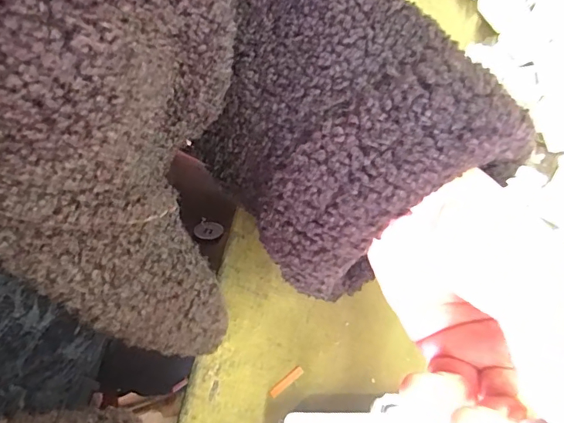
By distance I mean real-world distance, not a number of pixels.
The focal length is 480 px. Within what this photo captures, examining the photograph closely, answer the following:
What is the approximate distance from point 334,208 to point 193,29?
3.48 inches

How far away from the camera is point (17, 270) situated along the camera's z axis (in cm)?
16.4

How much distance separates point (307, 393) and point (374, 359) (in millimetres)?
42

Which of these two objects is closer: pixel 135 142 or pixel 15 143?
pixel 15 143

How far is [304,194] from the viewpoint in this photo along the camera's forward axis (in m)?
0.197

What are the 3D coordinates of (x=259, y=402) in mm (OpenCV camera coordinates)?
(-12, 105, 262)

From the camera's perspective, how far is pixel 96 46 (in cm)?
13.7

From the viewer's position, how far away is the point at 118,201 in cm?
16.9

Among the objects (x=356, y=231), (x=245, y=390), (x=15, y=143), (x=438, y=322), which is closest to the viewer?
(x=15, y=143)

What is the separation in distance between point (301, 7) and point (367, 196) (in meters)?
0.096

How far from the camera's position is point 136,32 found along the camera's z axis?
0.152m

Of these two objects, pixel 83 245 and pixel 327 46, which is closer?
pixel 83 245

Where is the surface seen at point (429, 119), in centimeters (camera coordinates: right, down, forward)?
(5.5, -3.5, 17.8)

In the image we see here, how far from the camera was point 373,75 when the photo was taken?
0.195 m

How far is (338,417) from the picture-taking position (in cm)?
24.4

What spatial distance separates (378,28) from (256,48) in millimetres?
57

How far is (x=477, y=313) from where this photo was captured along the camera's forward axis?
202mm

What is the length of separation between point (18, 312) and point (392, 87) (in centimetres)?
16.7

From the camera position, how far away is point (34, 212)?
14.8 centimetres

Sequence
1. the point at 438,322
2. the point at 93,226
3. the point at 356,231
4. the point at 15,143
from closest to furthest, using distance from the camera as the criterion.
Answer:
1. the point at 15,143
2. the point at 93,226
3. the point at 356,231
4. the point at 438,322

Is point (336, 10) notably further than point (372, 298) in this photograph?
No

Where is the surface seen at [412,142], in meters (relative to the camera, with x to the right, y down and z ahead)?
(0.049, -0.026, 0.178)

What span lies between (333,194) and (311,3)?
3.53 inches
